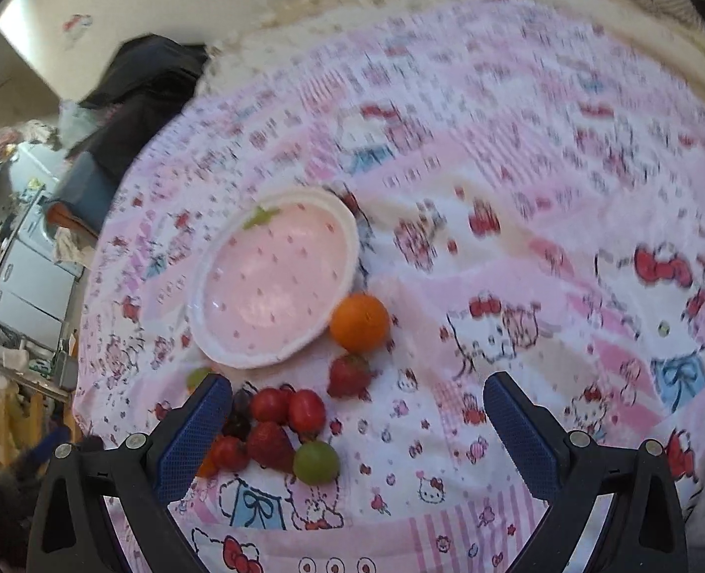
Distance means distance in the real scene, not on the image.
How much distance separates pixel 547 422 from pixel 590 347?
4.34 inches

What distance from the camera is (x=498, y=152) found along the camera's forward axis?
242 millimetres

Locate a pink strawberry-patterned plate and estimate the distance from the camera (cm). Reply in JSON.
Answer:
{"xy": [275, 276], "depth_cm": 30.7}

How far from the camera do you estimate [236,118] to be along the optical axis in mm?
520

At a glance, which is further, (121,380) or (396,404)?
(121,380)

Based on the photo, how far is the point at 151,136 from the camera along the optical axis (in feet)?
2.313

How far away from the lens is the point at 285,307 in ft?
0.934

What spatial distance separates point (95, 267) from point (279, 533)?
50.8 centimetres

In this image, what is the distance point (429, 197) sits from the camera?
256 mm

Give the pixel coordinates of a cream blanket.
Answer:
(331,2)

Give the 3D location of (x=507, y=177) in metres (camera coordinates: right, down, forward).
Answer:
(0.133, -0.094, 0.227)

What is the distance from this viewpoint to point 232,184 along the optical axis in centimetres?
39.6

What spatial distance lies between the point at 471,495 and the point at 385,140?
0.336 meters

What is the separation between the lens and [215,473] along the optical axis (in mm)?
205

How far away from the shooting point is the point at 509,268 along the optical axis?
0.207 meters

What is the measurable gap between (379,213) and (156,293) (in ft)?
0.987

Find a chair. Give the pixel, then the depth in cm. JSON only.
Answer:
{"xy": [137, 97], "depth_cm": 70.1}

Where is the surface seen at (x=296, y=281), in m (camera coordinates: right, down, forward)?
(-0.055, -0.005, 0.295)

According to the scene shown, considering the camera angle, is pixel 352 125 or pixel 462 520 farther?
pixel 352 125

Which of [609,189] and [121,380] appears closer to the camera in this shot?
[609,189]
